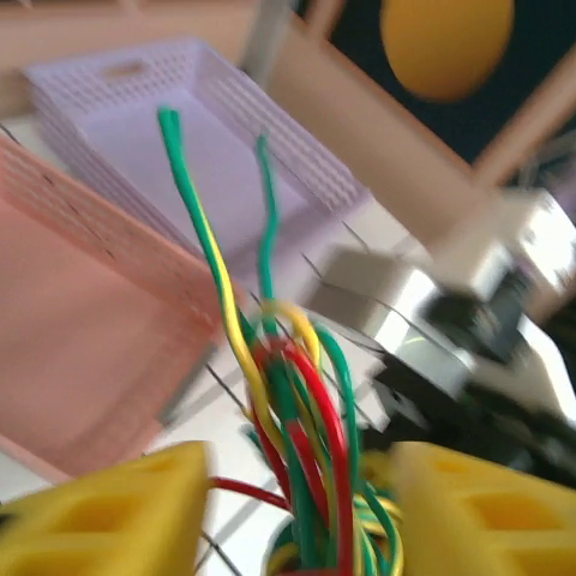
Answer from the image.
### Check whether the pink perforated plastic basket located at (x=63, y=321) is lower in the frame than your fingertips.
No.

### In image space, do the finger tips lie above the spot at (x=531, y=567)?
Yes.

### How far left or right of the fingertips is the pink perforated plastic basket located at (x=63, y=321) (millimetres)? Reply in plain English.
That's 221 mm to the left.

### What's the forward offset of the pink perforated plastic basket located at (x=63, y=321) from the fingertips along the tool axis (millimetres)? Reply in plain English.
312 mm or so.

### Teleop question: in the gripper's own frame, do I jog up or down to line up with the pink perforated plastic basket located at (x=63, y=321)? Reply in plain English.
Shift down.

